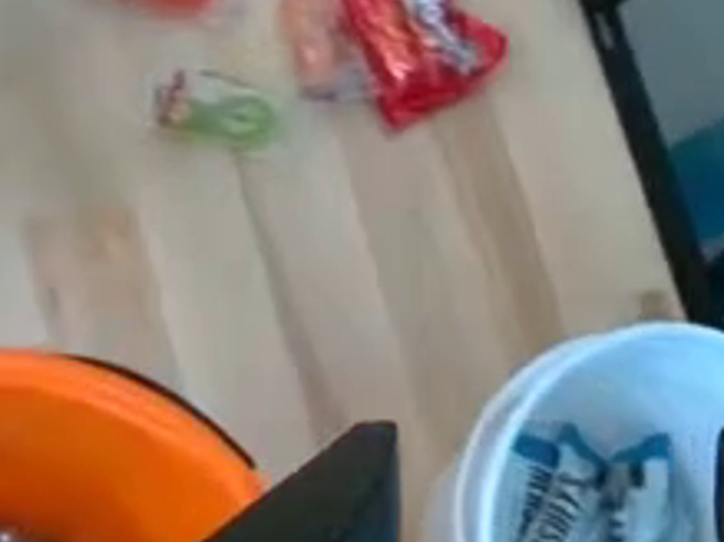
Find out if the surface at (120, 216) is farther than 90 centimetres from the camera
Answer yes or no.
No
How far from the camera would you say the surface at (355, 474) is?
9.1 centimetres
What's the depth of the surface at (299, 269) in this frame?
44.7 centimetres
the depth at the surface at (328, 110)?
46.8 centimetres
